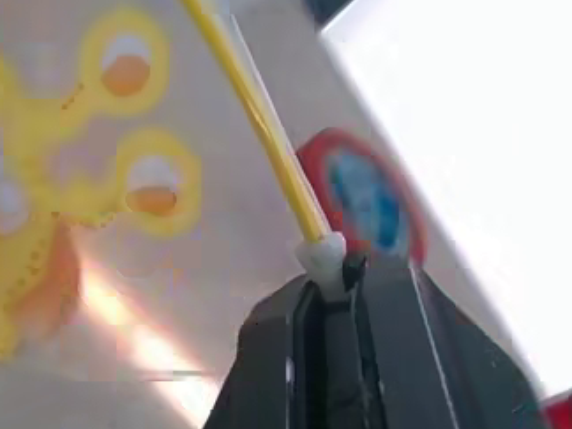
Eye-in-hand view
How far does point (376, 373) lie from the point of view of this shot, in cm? ~6.7cm
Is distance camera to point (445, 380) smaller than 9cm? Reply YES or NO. YES
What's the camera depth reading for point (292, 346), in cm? ~7.6cm
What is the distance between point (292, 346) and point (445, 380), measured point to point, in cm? ~1.9cm
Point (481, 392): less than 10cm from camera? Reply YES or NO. YES
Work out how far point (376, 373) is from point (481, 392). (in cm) ~1.0cm
